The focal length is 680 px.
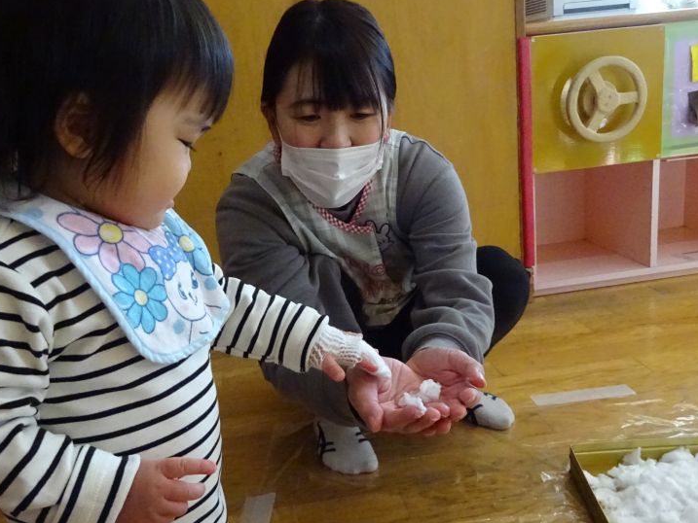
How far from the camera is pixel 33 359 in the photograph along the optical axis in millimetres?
431

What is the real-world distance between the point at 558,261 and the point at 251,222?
1155mm

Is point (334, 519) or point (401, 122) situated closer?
point (334, 519)

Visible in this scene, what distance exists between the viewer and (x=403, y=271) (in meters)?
1.12

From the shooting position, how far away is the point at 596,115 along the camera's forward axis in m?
1.57

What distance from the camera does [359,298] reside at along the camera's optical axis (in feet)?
3.68

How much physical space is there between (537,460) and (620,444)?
4.7 inches

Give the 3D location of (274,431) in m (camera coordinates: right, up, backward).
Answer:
(-0.13, -0.30, -1.18)

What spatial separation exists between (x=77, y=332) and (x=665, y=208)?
2070mm

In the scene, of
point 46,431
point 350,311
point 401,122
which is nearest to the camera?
point 46,431

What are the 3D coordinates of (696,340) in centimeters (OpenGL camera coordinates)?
(71, -16, -137)

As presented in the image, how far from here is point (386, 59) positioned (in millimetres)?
925

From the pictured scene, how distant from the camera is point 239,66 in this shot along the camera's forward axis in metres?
1.46

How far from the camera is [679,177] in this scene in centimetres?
211

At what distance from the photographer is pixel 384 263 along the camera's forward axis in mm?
1102

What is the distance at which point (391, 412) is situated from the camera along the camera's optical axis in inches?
30.0

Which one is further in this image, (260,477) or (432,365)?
(260,477)

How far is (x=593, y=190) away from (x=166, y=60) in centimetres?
175

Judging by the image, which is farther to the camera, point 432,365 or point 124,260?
point 432,365

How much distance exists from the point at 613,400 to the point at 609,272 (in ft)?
2.25

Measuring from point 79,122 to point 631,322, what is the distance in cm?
135

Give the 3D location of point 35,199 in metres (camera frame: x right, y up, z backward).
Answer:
(-0.22, 0.04, -0.48)

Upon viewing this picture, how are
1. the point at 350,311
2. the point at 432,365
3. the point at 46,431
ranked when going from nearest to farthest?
the point at 46,431 < the point at 432,365 < the point at 350,311
